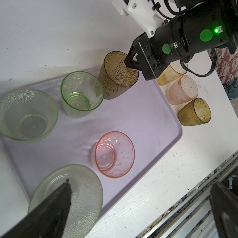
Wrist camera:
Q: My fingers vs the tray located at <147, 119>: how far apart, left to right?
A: right by 0.9 in
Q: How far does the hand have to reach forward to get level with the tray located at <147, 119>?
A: 11.3 in
